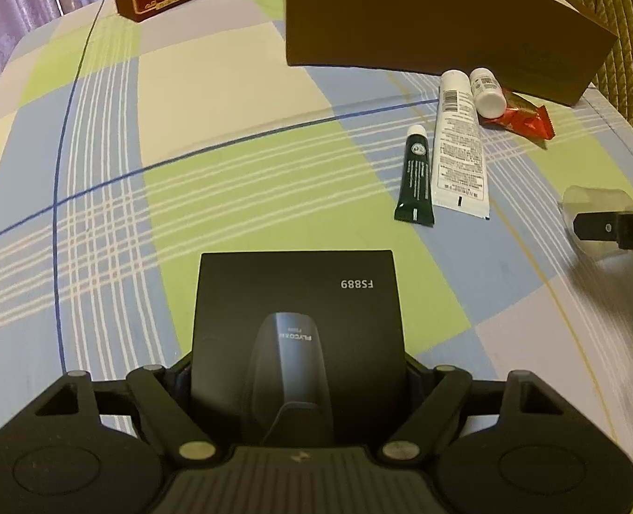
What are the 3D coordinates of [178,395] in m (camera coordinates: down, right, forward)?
(0.045, -0.045, 0.101)

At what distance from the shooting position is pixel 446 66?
275 millimetres

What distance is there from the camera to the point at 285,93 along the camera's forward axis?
0.26 meters

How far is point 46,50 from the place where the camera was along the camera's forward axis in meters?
0.29

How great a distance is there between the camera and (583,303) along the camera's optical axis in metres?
0.19

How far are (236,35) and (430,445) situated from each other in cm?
37.1

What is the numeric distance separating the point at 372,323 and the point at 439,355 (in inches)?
2.78

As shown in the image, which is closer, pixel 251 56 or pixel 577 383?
pixel 577 383

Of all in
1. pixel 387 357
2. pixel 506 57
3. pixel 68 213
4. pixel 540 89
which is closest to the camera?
pixel 387 357

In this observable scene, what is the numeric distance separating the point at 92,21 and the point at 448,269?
0.53 m

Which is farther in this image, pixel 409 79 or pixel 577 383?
pixel 409 79

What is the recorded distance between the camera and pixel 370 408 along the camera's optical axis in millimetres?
110

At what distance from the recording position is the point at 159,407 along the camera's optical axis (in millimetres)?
71

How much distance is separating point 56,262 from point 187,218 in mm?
94

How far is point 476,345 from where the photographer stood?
175 millimetres

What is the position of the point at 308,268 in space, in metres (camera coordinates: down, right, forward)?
(0.004, -0.003, 0.131)

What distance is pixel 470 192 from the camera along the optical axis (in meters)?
0.22

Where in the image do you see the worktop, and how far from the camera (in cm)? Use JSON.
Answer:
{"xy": [219, 201], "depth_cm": 20.5}

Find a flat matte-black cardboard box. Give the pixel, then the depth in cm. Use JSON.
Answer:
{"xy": [297, 313], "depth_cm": 12.2}
